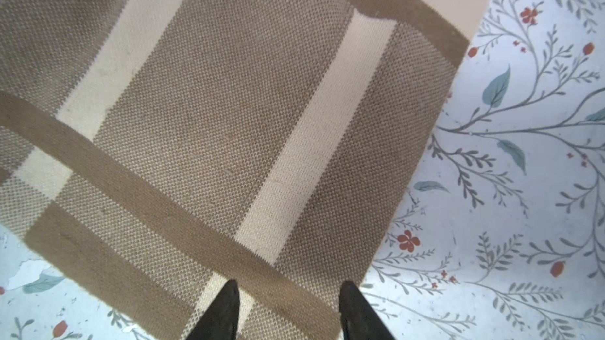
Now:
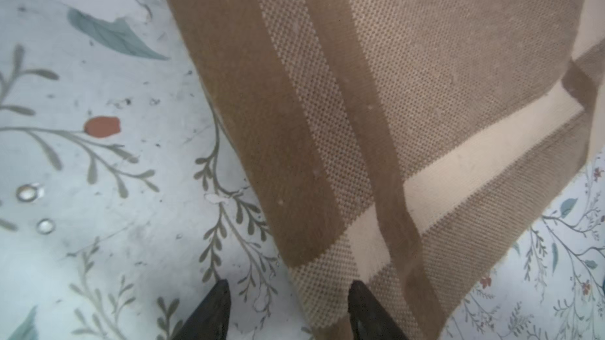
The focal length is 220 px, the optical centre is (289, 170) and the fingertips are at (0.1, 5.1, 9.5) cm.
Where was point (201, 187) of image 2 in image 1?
[118, 327]
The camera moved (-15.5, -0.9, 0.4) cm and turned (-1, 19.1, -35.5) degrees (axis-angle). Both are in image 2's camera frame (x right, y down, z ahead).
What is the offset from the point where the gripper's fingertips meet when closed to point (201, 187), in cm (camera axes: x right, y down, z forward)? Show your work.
Same point in image 1: (118, 327)
Lens distortion: small
With the camera's turn undone = (118, 327) rotated by (1, -19.1, 35.5) degrees = (-155, 179)
Shift in x = -155 - 201 = -356 px
Pixels from centre = -155 - 289 = -444 px
Depth = (focal length · move right - pixels from centre · move ahead) / shift = (220 · (-15.5) - (-444) · 0.4) / (-356) = (-3410 - (-177.6)) / (-356) = -3232.4 / (-356) = 9.1 cm
Right of the camera = (x - centre x) · depth / focal length = (201 - 289) · 9.1 / 220 = -3.6 cm
Down from the camera = (y - centre y) · depth / focal length = (187 - 170) · 9.1 / 220 = 0.7 cm
From the fingertips = (right, down, depth) - fingertips = (-3.6, 0.7, 9.1) - (0.1, 5.1, 9.5) = (-3.7, -4.4, -0.4) cm
Between the fingers? no
